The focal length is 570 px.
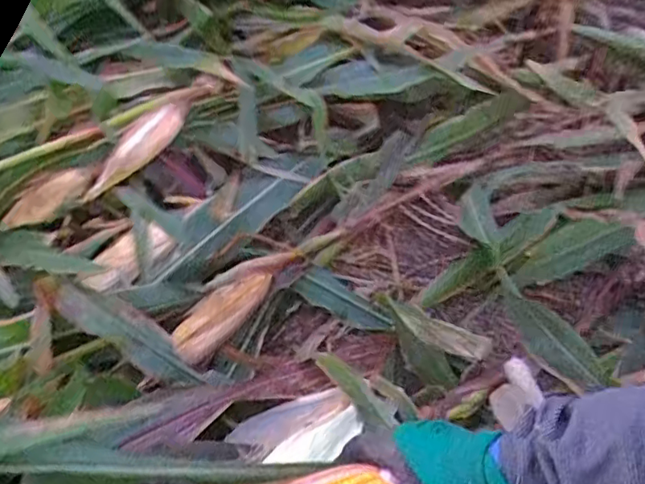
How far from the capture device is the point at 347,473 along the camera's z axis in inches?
17.28

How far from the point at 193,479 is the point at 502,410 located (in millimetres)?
295

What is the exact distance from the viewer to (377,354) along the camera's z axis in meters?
0.78

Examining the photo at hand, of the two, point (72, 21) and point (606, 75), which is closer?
point (72, 21)

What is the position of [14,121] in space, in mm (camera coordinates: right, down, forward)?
(-452, -177, 837)

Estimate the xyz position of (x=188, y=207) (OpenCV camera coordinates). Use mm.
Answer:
(-201, -51, 853)

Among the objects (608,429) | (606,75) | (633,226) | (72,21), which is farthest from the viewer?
(606,75)

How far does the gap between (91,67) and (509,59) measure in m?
0.80

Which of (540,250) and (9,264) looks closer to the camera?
(9,264)

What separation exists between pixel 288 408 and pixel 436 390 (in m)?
0.17

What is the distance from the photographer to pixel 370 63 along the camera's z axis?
3.042 feet

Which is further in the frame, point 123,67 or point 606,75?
point 606,75

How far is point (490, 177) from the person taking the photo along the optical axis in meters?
0.99

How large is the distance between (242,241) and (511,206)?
1.486 ft

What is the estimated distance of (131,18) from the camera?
976mm

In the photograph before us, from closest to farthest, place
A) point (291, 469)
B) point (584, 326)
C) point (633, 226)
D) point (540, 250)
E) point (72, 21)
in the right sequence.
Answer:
point (291, 469) → point (633, 226) → point (584, 326) → point (540, 250) → point (72, 21)

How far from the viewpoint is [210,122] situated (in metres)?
0.91

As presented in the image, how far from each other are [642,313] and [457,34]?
21.45 inches

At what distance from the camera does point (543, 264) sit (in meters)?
0.90

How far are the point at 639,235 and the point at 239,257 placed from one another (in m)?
0.54

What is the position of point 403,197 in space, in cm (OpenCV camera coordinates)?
(13.1, -7.2, 92.4)

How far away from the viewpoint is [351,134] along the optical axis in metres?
1.05

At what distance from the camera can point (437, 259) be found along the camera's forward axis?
3.009ft
